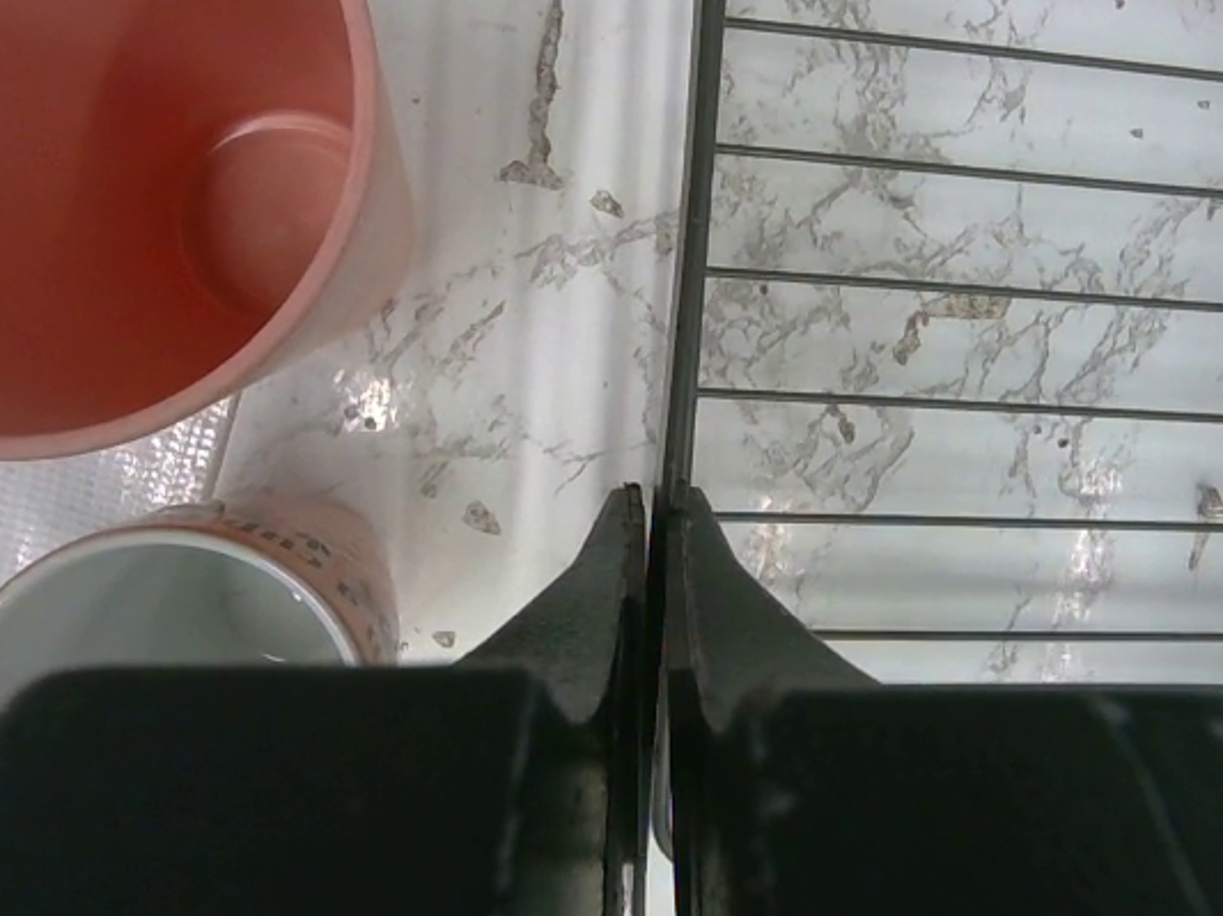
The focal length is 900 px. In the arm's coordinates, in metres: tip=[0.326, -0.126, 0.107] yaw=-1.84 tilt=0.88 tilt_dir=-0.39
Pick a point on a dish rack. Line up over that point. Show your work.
Dish rack: pixel (822, 200)
Where the gripper would land: (610, 465)
Gap right in the image ≈ 0.058 m
Gap up in the image ≈ 0.072 m
Image right, in the arm's axes = (cos(yaw), sin(yaw)) = (cos(-1.84), sin(-1.84)) = (-0.266, -0.964)
Image up, in the arm's axes = (-sin(yaw), cos(yaw)) = (0.964, -0.266)
Move = gap right × image right + gap up × image up = 0.058 × (-0.266, -0.964) + 0.072 × (0.964, -0.266) = (0.054, -0.075) m
New position = tip + move = (0.326, -0.126) + (0.054, -0.075) = (0.380, -0.201) m
Length of the move = √(0.054² + (-0.075)²) = 0.092 m
Already lined up (within 0.02 m)? 0.092 ≥ 0.02, so no
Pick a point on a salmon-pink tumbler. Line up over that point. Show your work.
Salmon-pink tumbler: pixel (164, 187)
Where the gripper would land: (610, 465)
Gap right in the image ≈ -0.108 m
Gap up in the image ≈ 0.069 m
Image right, in the arm's axes = (cos(yaw), sin(yaw)) = (cos(-1.84), sin(-1.84)) = (-0.266, -0.964)
Image up, in the arm's axes = (-sin(yaw), cos(yaw)) = (0.964, -0.266)
Move = gap right × image right + gap up × image up = -0.108 × (-0.266, -0.964) + 0.069 × (0.964, -0.266) = (0.095, 0.086) m
New position = tip + move = (0.326, -0.126) + (0.095, 0.086) = (0.421, -0.040) m
Length of the move = √(0.095² + 0.086²) = 0.128 m
Already lined up (within 0.02 m)? 0.128 ≥ 0.02, so no
